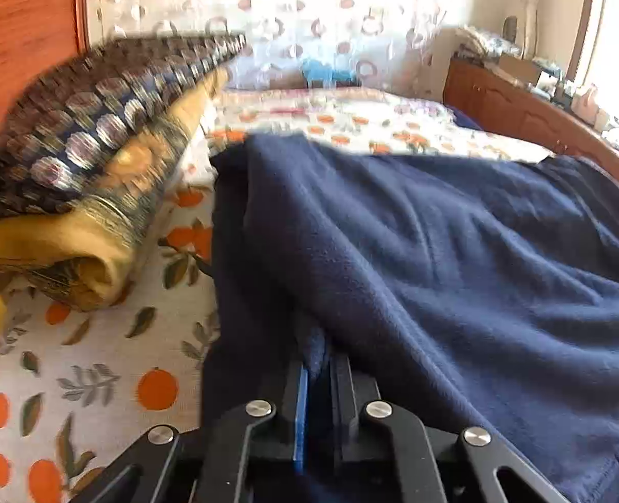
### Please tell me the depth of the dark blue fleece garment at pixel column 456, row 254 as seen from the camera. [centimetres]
It's 16.9 cm away.

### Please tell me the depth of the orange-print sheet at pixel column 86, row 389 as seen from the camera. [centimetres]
It's 11.5 cm away.

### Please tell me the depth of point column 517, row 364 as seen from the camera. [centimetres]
It's 12.2 cm away.

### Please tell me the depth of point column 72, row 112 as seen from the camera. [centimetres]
It's 10.4 cm away.

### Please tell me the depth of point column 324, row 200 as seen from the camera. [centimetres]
It's 16.8 cm away.

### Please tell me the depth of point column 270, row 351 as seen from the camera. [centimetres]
It's 12.7 cm away.

